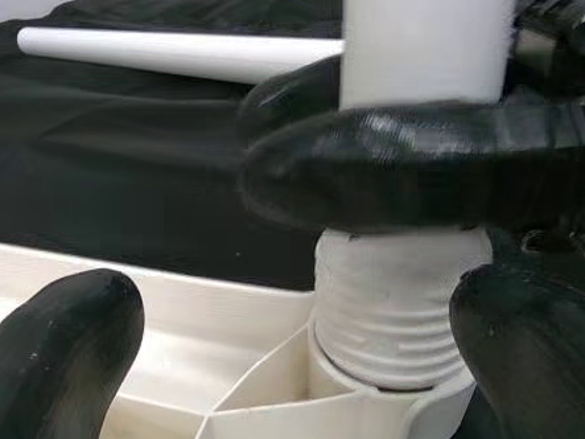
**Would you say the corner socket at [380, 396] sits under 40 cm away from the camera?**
yes

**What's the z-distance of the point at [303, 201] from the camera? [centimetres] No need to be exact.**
11 cm

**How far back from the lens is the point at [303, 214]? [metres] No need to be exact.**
0.12 m

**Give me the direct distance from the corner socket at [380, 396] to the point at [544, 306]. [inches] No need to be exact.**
4 in

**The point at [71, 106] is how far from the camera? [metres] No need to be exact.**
0.43 m

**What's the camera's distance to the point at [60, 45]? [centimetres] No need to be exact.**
50 cm

